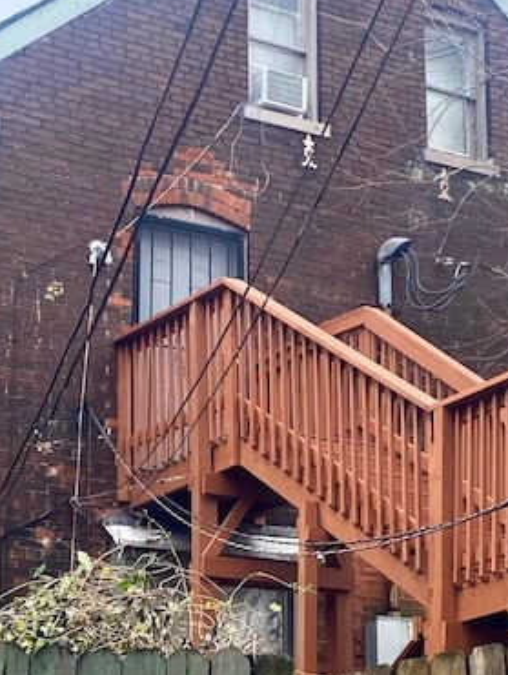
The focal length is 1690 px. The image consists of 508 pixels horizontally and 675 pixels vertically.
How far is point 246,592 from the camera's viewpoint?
44.1ft

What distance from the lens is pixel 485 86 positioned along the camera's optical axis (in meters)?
16.8

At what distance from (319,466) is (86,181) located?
4.39 m

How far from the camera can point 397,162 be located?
1591 centimetres

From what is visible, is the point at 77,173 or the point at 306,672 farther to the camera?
the point at 77,173

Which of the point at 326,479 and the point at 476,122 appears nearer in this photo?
the point at 326,479

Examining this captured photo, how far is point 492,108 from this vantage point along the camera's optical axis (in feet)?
55.2

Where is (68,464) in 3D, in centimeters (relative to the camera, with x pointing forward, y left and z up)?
(1314, 143, -99)

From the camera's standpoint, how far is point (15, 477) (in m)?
12.9

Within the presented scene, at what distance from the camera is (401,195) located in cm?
1581

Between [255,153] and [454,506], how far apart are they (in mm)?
6436

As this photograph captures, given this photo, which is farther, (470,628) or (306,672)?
(306,672)

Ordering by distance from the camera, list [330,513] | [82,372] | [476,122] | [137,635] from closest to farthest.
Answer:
[137,635], [330,513], [82,372], [476,122]

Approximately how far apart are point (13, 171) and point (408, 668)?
927 centimetres

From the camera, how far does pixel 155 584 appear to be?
1203 centimetres

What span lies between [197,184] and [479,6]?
3.98 m

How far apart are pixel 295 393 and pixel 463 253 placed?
5375 millimetres

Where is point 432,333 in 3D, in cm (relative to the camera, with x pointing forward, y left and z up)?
(1551, -164, 3)

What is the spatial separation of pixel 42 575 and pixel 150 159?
3993mm

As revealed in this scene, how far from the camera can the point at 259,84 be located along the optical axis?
1553cm

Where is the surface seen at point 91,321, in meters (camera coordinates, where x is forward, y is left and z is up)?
(13.63, 1.29, 0.13)

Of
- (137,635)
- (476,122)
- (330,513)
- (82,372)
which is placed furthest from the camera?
(476,122)

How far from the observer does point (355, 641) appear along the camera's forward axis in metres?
14.0
